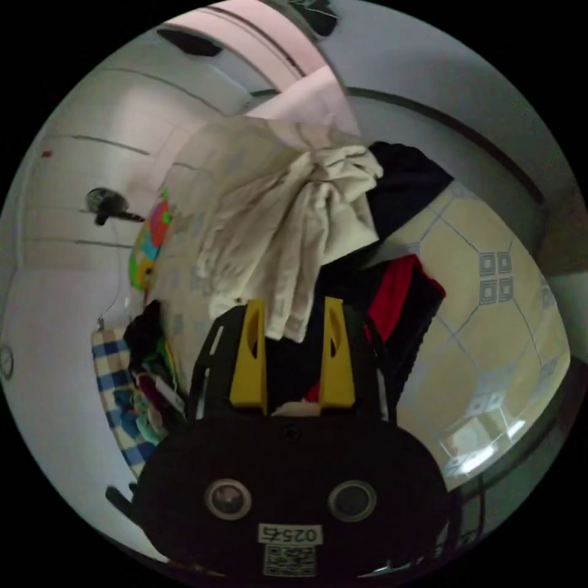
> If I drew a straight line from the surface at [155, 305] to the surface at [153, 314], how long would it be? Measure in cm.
Approx. 3.2 cm
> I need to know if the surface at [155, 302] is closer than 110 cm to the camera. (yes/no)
Yes
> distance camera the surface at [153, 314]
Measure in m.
Approx. 0.454 m
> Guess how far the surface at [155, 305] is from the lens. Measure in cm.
Approx. 47.0 cm
